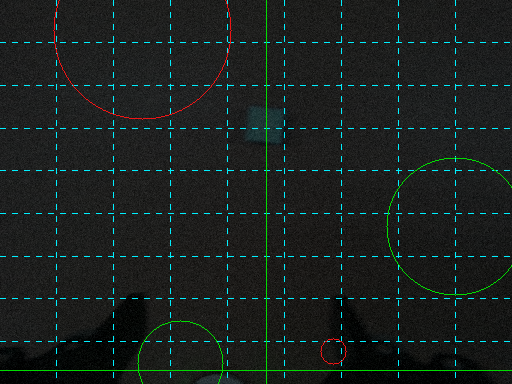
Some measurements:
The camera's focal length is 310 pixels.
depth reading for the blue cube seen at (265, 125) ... 54.2 cm
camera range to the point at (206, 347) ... 67.4 cm
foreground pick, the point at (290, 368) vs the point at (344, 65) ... The point at (344, 65)
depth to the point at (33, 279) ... 66.0 cm
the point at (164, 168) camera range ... 61.6 cm
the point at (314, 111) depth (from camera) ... 59.2 cm
